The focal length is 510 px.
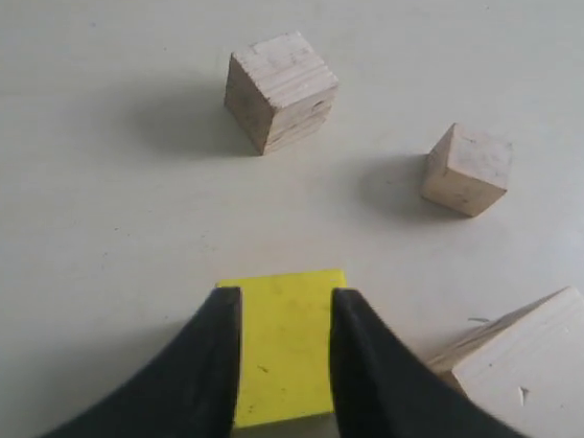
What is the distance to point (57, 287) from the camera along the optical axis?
10.70 inches

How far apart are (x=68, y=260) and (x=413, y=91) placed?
0.868 feet

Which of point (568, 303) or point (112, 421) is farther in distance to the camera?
point (568, 303)

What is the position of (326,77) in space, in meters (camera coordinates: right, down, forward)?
(0.021, -0.086, 0.308)

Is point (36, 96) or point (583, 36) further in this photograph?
point (583, 36)

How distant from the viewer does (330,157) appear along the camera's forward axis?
0.34m

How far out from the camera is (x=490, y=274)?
0.33 metres

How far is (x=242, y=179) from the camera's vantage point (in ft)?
1.06

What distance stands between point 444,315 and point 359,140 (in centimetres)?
12.7

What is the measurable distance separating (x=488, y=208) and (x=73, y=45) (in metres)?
0.30

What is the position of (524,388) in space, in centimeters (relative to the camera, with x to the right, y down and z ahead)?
(9.4, 6.8, 21.6)

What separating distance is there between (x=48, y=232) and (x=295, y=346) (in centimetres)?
15.4

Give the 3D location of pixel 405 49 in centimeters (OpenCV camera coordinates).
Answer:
(9.0, -13.4, 40.2)

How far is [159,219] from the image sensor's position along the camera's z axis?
29.9cm

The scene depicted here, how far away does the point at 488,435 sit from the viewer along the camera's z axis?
6.7 centimetres

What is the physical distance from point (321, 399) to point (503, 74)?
0.32 m

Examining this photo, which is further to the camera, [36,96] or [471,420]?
[36,96]

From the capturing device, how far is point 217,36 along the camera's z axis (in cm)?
37.0

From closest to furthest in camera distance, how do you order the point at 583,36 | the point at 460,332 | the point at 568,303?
the point at 568,303 < the point at 460,332 < the point at 583,36

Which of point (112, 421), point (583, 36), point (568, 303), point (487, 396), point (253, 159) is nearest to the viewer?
point (112, 421)

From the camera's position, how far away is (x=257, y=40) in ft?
1.23

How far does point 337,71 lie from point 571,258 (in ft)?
0.67

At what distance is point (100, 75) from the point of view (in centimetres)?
33.4
